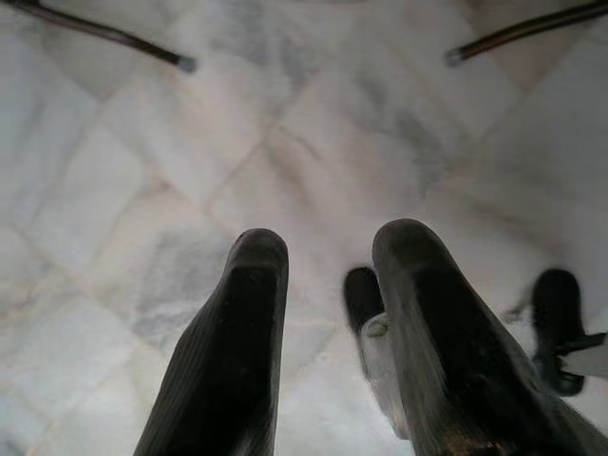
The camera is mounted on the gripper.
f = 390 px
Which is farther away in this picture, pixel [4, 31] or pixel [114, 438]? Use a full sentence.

Between pixel [114, 438] and pixel [4, 31], the one that lies farther from the camera is pixel [4, 31].

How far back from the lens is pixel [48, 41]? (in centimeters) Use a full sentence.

In camera coordinates, pixel [48, 41] has a depth of 78.3cm.

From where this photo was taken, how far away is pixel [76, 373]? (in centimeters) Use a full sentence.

From where the picture was taken, pixel [76, 373] is about 69.1cm away.

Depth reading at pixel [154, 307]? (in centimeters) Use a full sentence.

Seen from the camera, pixel [154, 307] lies at a depth of 67.6cm.

